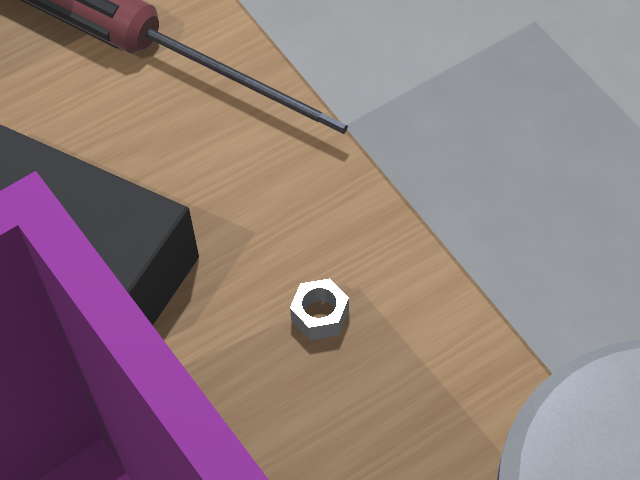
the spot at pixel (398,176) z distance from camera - 1.434 metres.
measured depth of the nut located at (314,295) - 0.452 metres.
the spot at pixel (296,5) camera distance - 1.561 metres.
